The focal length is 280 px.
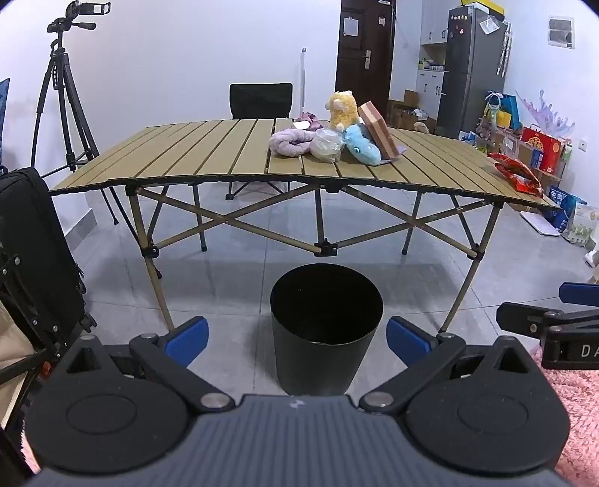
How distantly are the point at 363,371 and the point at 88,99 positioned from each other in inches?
105.80

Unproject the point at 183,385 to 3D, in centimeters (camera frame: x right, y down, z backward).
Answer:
(-3.0, 3.5, -6.3)

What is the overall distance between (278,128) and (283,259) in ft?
1.619

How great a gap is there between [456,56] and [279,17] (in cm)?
202.0

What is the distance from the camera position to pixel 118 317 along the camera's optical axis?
2.494ft

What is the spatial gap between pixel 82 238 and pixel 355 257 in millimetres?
1308

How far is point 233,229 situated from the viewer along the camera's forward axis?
119.9 centimetres

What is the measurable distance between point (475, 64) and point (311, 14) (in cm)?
179.6

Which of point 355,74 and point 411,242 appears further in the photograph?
point 355,74

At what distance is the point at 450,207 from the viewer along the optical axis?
4.978ft

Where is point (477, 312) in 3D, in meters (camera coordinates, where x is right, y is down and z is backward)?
(0.643, 0.222, -0.844)

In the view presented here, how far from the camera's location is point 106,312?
77.0 centimetres

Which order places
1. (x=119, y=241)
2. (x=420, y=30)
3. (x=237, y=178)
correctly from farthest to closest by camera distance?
(x=420, y=30), (x=119, y=241), (x=237, y=178)

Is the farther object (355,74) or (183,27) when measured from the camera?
(355,74)

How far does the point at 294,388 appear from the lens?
0.578m

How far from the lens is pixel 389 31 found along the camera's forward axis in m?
3.111

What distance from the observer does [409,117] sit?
3281 millimetres

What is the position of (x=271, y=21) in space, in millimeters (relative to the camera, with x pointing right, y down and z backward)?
(-190, -1599, -1462)

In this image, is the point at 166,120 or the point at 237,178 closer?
the point at 237,178

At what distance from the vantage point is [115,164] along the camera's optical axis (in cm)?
49.1

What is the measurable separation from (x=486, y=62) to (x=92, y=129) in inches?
151.30

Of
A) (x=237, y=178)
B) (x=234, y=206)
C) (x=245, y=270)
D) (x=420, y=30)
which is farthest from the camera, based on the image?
(x=420, y=30)

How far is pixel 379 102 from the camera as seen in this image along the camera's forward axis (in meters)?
3.809
